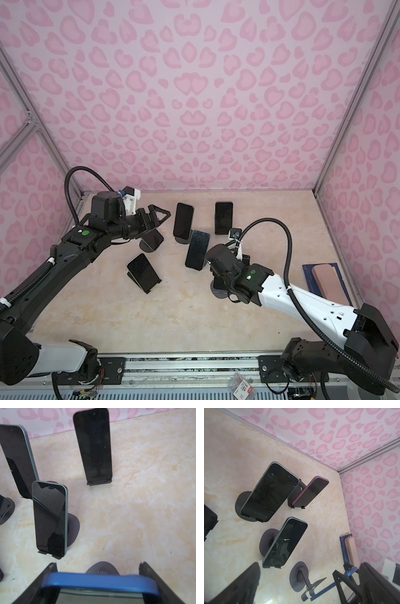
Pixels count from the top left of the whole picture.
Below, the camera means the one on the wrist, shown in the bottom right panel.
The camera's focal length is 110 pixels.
distance, fingertips to the stand @ (x=300, y=575) - 13.2 inches
